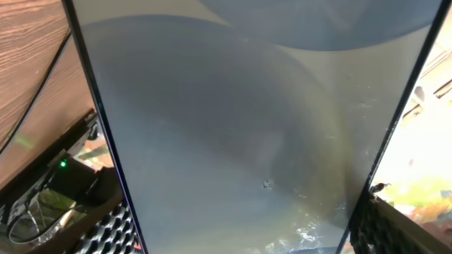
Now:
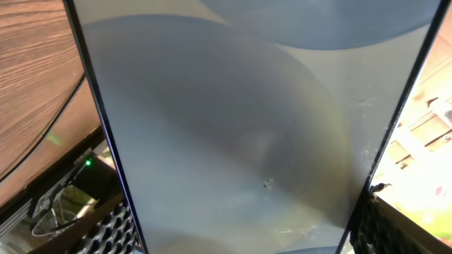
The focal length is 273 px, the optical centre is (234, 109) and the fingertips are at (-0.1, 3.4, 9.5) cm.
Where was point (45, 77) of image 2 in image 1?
[3, 76]
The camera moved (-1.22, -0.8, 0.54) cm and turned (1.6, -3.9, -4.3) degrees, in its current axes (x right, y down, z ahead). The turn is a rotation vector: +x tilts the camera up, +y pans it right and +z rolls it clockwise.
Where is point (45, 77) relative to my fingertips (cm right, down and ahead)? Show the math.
Same point in image 1: (3, 76)
Lens distortion: small
Corrected for the turn = (3, 76) rotated by (-1.6, 3.9, 4.3) degrees = (37, 70)
Shift in x = 37 − 45 = -8 px, too small to triangulate
Depth ≈ 26.3 cm
Right of the camera ≈ -18.4 cm
Down from the camera ≈ -3.2 cm
From the fingertips = (right, down, depth) − fingertips = (-18.4, -3.2, 26.3) − (-0.1, 3.4, 9.5) = (-18.3, -6.6, 16.8) cm
Between the fingers? no
